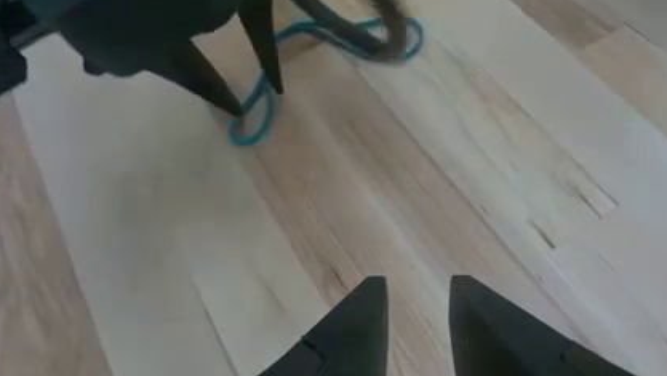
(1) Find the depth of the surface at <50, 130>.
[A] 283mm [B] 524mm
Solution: A
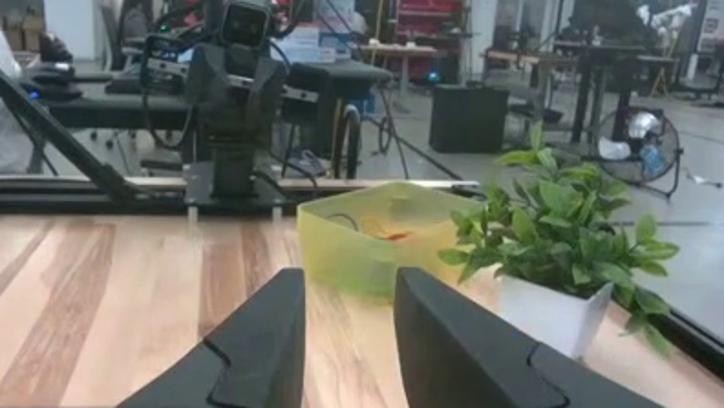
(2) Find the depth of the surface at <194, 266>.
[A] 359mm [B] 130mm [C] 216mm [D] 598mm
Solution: D
